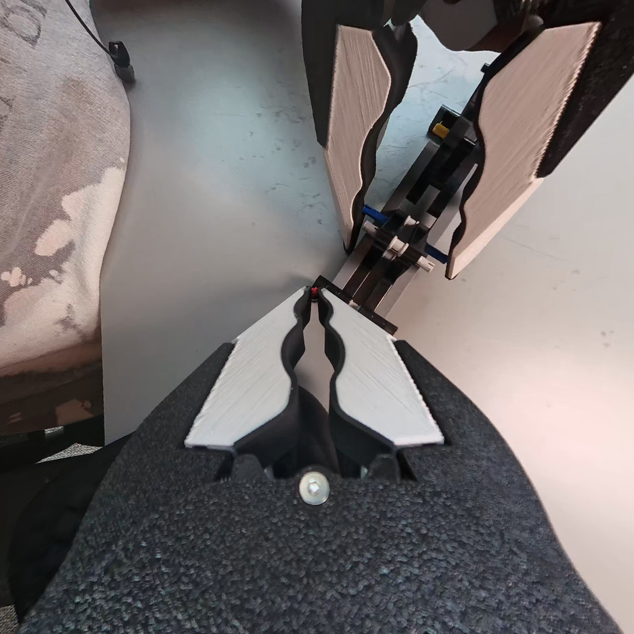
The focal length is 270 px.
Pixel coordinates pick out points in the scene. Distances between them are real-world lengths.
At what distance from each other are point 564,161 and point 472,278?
11.2 centimetres

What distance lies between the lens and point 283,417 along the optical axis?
69 millimetres

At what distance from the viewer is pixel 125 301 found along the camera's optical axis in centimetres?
17.6

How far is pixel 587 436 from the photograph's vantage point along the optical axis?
159 millimetres

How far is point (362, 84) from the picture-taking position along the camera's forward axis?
104 millimetres

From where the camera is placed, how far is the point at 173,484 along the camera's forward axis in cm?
5.6

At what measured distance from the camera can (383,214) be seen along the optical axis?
16.6 centimetres

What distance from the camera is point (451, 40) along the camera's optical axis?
0.100m

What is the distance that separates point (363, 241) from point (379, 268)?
20mm

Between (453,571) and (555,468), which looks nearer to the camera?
(453,571)

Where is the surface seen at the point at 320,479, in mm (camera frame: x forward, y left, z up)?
(56, -1, -34)

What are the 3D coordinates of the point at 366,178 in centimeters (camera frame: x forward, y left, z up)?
(13.2, -2.5, 6.9)

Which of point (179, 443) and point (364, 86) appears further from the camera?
point (364, 86)

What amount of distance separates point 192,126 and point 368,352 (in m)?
0.216

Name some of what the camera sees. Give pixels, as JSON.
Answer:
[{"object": "red pin", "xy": [314, 294]}, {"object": "cord", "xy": [120, 61]}]

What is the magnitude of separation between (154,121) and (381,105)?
184 mm

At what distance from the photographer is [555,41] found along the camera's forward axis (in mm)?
75

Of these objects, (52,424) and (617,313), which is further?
(52,424)
